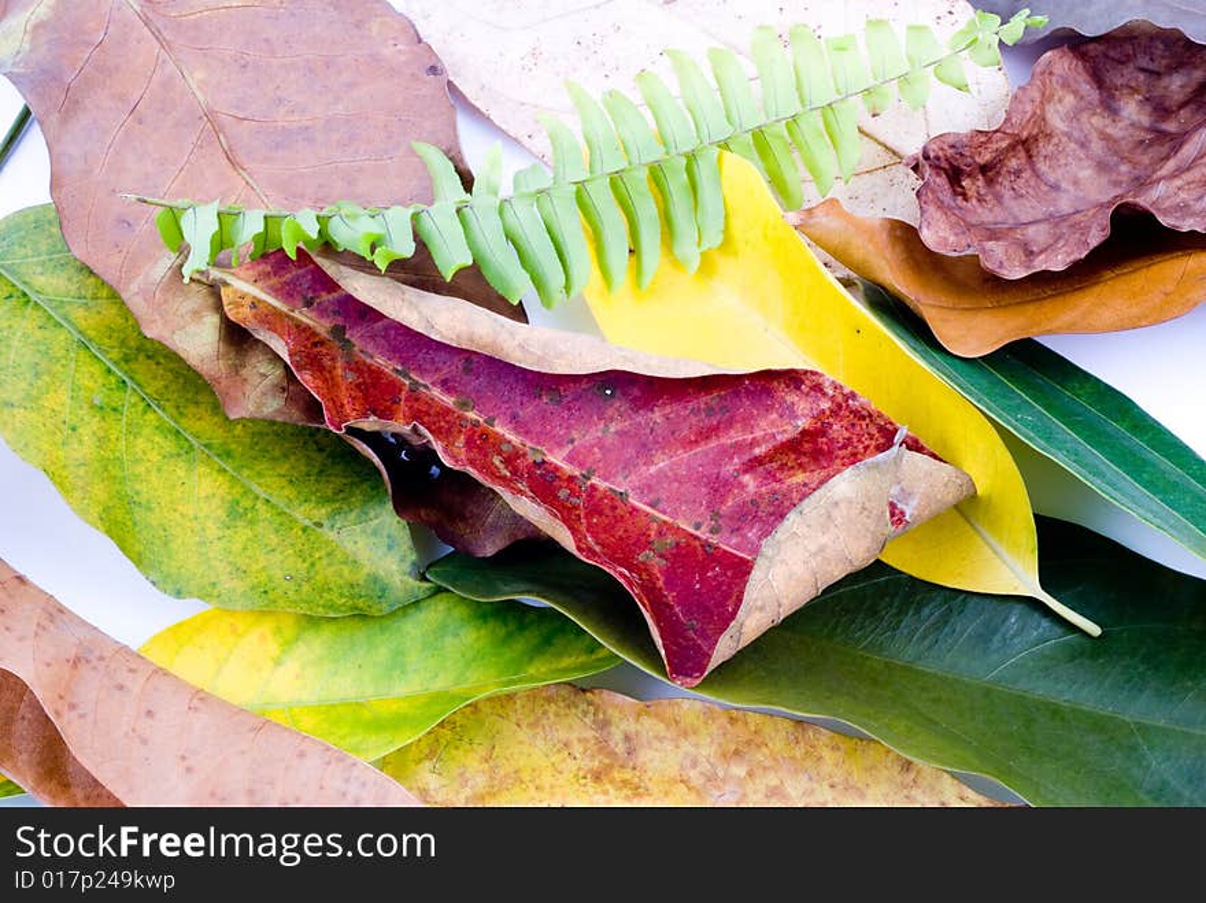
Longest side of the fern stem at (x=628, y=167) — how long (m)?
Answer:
0.131 m
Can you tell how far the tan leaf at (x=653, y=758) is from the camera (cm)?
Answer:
29.3 cm
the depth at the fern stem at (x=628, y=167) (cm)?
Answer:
27.6 cm
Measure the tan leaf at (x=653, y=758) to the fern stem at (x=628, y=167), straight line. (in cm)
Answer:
9.0 cm
